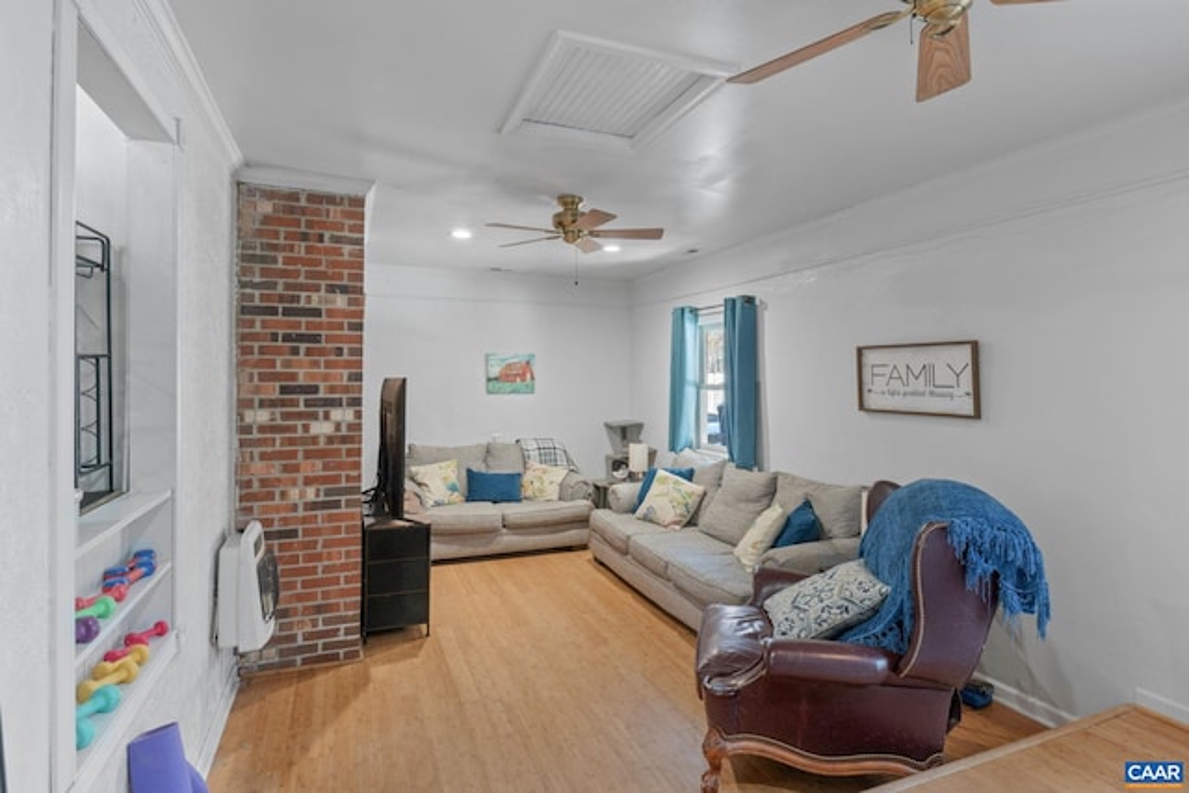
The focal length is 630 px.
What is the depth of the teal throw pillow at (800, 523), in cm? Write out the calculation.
Opposite edges: (776, 537), (822, 537)
True size ≈ 26.4 cm
Size in pixels = 822 - 776 = 46 px
Depth = focal length · true size / size in pixels = 630 · 26.4 / 46 = 361.6 cm
